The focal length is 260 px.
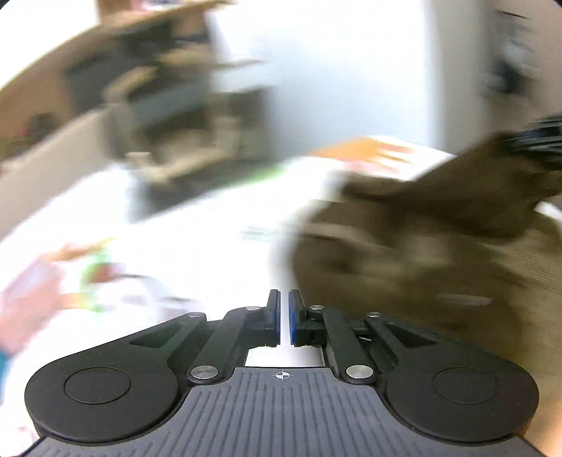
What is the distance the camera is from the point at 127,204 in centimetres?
68.2

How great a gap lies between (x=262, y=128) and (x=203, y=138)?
0.960m

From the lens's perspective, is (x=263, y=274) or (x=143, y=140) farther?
(x=143, y=140)

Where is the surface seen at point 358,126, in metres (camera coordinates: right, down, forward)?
(0.342, -0.501, 1.064)

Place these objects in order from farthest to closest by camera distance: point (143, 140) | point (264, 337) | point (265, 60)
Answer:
point (265, 60)
point (143, 140)
point (264, 337)

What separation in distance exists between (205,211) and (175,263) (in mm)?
128

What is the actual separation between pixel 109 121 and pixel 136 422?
123.2cm

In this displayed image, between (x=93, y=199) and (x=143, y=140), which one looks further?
(x=143, y=140)

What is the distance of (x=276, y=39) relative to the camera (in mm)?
1211

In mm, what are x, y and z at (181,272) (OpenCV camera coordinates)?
(-138, 46, 351)

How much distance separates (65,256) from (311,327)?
63.1cm

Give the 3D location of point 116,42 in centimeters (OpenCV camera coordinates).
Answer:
(-113.8, -136.3, 118.6)

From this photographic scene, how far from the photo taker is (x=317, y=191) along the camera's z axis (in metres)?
0.453

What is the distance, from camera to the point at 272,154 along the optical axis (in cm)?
205.3

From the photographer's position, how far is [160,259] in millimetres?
381

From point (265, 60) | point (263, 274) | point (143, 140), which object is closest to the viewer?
point (263, 274)

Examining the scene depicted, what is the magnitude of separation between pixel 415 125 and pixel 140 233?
895 millimetres

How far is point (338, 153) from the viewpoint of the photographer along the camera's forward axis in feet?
1.825

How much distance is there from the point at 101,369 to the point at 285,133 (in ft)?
6.001

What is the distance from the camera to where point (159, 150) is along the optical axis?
3.521ft

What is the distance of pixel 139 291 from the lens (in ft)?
1.105

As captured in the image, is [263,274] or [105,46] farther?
[105,46]

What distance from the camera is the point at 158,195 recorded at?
1191mm
